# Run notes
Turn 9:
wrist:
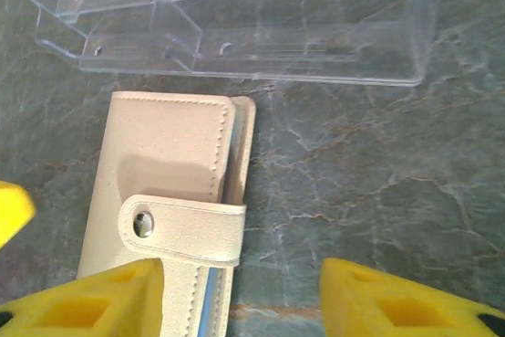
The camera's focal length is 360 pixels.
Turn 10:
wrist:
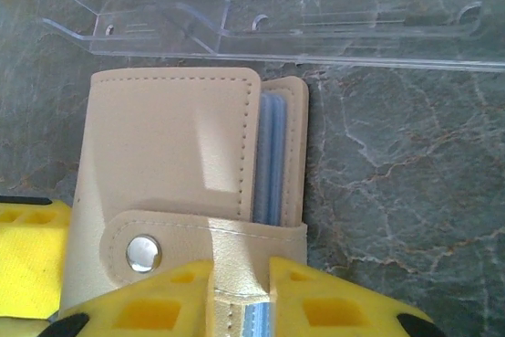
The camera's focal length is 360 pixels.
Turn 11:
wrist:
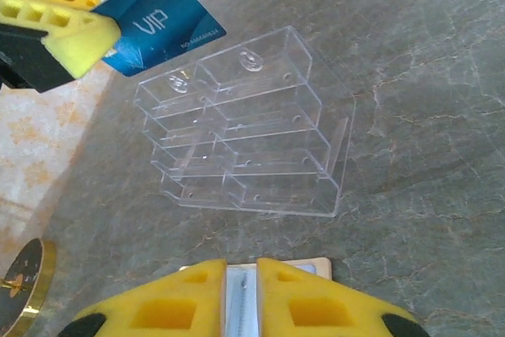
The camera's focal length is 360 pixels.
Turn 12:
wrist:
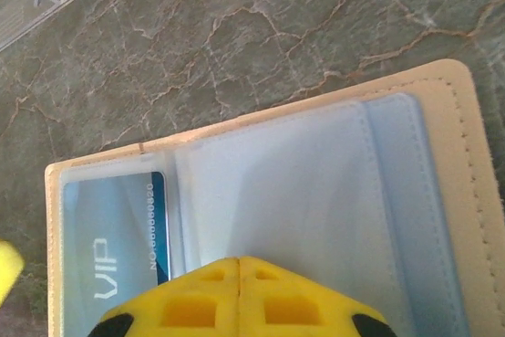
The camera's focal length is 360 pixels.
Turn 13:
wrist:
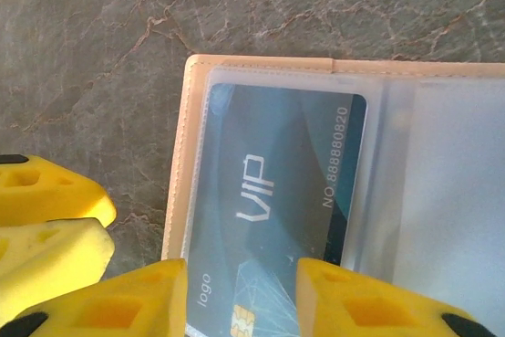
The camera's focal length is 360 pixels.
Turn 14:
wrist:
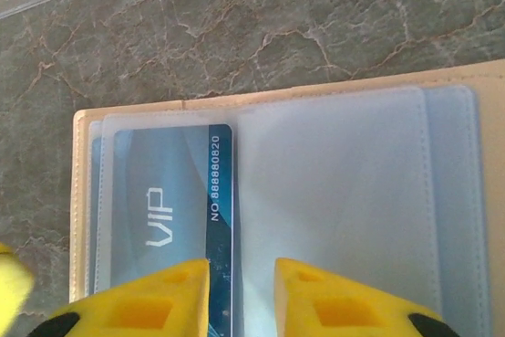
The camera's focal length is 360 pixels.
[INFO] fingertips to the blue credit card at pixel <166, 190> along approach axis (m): 0.039
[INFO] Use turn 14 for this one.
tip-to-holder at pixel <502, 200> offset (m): right by 0.062; up by 0.023; forward by 0.001
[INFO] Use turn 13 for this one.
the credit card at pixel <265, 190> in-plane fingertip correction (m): right by 0.007; up by 0.012
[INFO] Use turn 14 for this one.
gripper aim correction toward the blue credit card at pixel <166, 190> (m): left by 0.027; up by 0.001
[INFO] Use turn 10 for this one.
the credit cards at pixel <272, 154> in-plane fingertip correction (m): right by 0.008; up by 0.025
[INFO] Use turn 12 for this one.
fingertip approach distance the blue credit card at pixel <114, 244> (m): 0.027
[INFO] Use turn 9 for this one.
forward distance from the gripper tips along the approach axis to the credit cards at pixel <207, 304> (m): 0.022
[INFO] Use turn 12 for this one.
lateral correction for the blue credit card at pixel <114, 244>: left
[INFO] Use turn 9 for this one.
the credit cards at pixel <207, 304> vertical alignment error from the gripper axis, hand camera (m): down by 0.038
